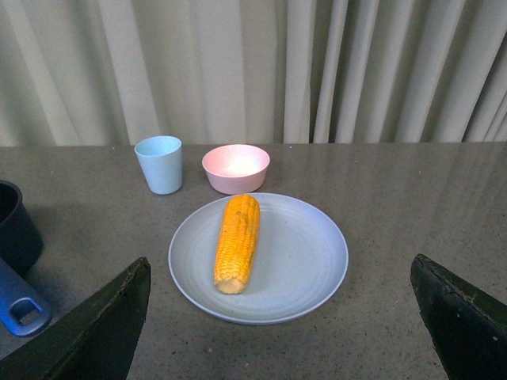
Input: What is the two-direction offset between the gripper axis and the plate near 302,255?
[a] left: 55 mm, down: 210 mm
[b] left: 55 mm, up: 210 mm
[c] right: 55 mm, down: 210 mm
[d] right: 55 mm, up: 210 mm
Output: [c]
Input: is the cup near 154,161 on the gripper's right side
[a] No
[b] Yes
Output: [a]
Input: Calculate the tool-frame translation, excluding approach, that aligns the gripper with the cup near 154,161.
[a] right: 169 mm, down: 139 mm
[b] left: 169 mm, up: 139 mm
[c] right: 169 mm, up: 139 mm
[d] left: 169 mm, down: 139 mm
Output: [d]
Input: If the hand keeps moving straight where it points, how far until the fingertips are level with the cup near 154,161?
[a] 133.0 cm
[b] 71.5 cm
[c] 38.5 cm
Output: [c]
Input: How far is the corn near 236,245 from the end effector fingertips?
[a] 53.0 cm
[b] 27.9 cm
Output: [b]
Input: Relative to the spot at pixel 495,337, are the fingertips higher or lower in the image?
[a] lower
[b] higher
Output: [b]
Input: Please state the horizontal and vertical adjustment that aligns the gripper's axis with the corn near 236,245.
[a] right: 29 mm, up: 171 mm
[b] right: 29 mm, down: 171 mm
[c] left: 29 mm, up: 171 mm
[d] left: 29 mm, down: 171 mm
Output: [d]
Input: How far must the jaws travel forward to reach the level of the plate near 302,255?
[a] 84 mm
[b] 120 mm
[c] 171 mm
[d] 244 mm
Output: [d]
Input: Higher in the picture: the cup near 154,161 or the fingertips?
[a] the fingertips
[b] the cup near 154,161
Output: [b]
